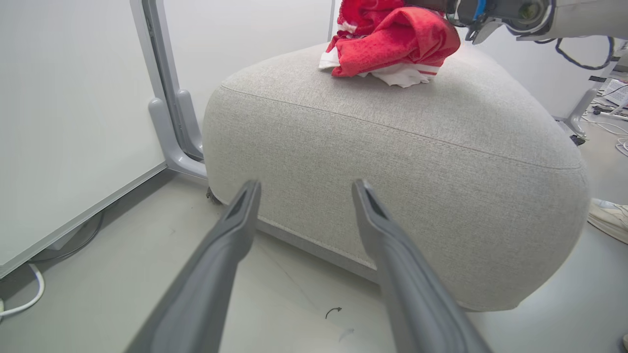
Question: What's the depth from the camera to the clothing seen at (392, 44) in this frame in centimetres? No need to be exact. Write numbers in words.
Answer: twenty-eight centimetres

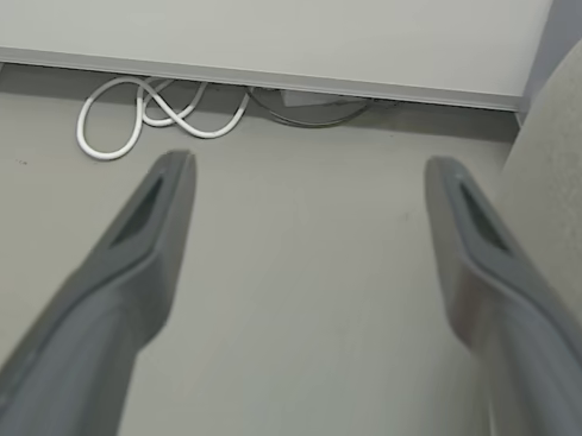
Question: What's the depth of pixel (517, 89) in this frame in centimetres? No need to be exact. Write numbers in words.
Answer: sixty-three centimetres

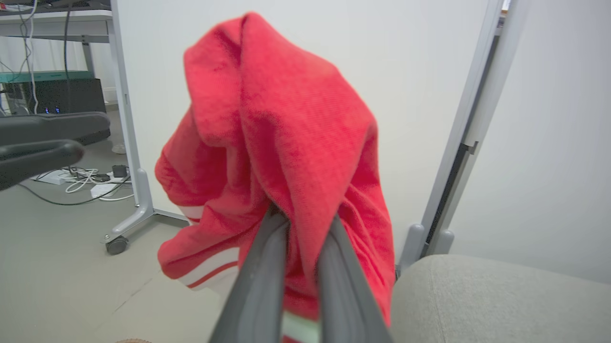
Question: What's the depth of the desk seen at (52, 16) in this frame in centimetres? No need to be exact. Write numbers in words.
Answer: eighty centimetres

